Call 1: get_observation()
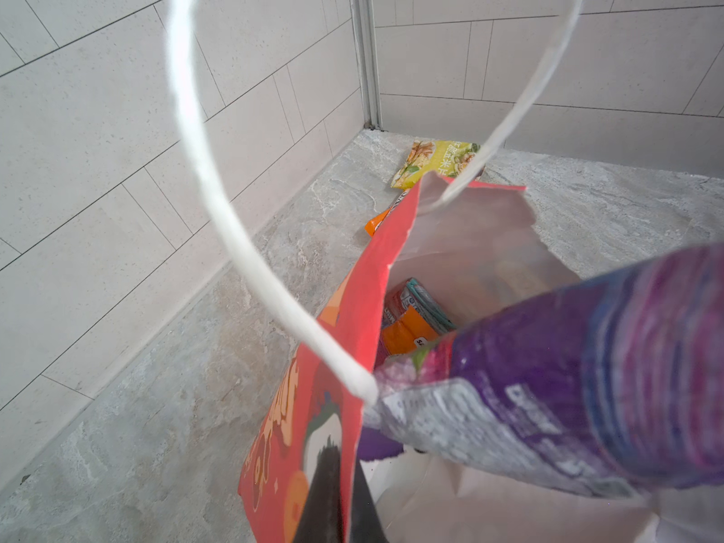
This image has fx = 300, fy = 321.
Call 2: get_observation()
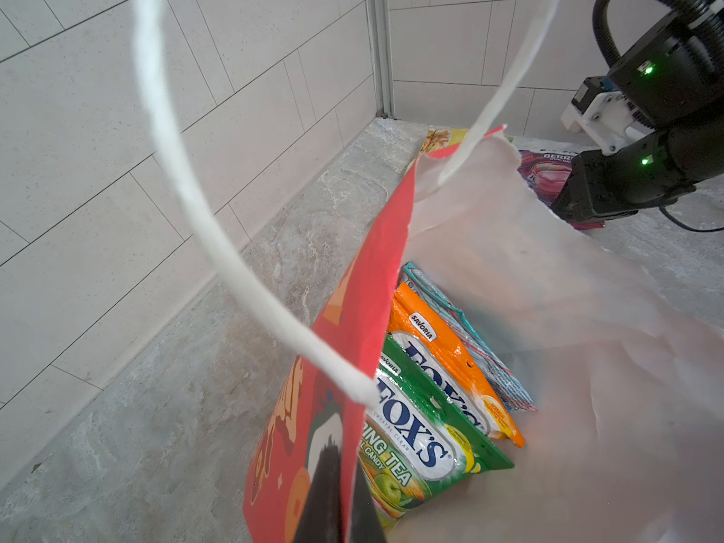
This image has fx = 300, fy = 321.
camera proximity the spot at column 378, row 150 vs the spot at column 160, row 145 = The spot at column 160, row 145
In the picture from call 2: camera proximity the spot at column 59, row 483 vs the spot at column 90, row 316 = The spot at column 59, row 483
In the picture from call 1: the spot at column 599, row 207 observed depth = 0.497 m
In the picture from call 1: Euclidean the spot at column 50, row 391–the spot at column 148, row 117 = 0.397 m
